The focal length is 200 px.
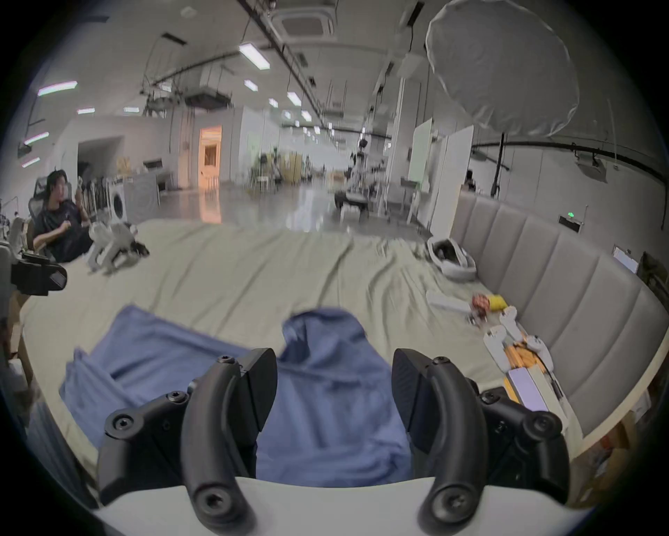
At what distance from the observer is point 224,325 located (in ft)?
1.213

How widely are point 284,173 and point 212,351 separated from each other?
6.944 metres

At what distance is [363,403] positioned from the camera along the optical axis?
27.1 cm

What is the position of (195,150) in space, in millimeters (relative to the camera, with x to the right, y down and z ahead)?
(-4921, -4180, 5065)

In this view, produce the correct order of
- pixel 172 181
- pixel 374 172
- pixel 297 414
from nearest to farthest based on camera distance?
pixel 297 414
pixel 374 172
pixel 172 181

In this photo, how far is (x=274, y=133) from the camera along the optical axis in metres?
5.852

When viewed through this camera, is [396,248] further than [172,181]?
No

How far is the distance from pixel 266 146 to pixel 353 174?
4.338 metres

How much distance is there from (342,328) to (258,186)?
616.5 cm

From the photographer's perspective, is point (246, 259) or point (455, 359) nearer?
point (455, 359)

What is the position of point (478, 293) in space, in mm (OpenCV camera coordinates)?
(515, 91, 588)

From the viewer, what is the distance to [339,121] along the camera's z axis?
19.028 ft

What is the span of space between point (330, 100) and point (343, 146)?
1.914m

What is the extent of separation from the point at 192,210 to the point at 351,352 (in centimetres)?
447.2

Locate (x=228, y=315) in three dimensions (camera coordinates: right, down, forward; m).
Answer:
(-0.237, 0.106, 0.396)

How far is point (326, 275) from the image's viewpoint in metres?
0.610

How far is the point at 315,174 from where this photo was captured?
6222mm

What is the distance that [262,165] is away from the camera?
17.877ft

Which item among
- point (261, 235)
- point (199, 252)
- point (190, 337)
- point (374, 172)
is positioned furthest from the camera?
point (374, 172)

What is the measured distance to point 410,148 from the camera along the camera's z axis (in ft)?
15.354

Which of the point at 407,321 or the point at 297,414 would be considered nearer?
the point at 297,414

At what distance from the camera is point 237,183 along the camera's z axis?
19.173 ft

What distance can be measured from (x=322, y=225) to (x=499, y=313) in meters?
2.767
